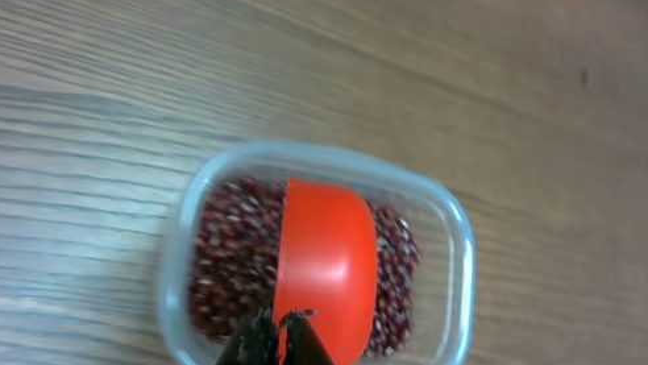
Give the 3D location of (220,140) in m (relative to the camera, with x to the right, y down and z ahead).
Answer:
(-0.066, -0.027, 0.267)

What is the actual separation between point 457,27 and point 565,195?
169 millimetres

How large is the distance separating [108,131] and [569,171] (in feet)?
1.21

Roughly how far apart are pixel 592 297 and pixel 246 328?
14.98 inches

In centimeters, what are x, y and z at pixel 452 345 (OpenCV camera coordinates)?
(6.6, 8.4, 22.7)

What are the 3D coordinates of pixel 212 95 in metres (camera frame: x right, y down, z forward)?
(-0.072, -0.056, 0.269)

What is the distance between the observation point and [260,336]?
0.08m

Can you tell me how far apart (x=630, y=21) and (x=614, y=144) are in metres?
0.14

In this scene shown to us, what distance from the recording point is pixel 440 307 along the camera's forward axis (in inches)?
9.50

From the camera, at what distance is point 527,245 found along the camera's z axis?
1.161 ft

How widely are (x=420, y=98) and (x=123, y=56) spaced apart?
21.4 centimetres

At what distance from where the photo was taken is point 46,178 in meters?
0.22

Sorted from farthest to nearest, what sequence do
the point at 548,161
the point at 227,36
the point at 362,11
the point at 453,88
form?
the point at 548,161 > the point at 453,88 > the point at 362,11 > the point at 227,36

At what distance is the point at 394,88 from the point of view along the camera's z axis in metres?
0.33

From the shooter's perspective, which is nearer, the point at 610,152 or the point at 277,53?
the point at 277,53

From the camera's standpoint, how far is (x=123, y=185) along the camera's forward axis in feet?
0.79

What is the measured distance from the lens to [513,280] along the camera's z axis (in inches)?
13.47

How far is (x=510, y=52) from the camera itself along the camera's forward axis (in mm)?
382

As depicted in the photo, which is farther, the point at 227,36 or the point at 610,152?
the point at 610,152

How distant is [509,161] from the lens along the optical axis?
14.20 inches

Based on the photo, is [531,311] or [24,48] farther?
[531,311]

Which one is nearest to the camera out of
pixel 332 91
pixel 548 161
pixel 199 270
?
pixel 199 270

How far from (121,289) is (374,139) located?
0.19 meters
